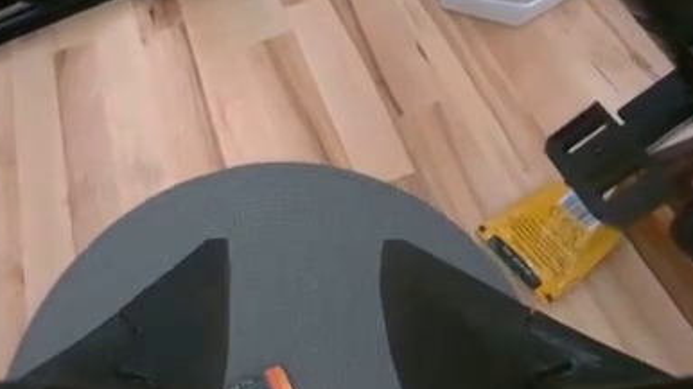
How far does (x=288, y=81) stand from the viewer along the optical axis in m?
0.495

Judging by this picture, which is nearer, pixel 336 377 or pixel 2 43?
pixel 336 377

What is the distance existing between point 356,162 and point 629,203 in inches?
8.53

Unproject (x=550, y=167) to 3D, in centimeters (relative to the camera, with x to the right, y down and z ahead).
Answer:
(14.1, -2.0, 43.7)

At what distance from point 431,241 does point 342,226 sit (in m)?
0.063

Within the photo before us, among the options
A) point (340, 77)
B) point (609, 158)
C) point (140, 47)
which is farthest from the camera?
point (140, 47)

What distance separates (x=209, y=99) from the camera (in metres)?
0.495

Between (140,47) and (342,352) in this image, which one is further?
(140,47)

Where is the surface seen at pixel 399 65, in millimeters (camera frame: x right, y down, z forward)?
(42, -107, 490)

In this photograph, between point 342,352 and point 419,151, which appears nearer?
point 342,352

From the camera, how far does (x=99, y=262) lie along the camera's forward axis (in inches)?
17.12

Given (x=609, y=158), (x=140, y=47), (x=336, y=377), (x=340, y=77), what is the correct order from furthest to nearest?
(x=140, y=47), (x=340, y=77), (x=336, y=377), (x=609, y=158)

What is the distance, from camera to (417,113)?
0.467 m

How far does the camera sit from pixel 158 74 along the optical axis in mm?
514

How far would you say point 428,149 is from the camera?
1.486 feet

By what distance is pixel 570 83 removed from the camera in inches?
18.34

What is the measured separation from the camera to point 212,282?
8.3 centimetres

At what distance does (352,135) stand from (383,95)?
0.142 feet

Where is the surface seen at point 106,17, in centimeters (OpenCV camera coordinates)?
(-24.3, -18.1, 55.5)

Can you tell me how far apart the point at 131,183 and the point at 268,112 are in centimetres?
12.9

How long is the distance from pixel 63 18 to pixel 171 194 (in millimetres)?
261

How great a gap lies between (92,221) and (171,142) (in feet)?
0.303

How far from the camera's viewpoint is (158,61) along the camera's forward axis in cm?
52.1
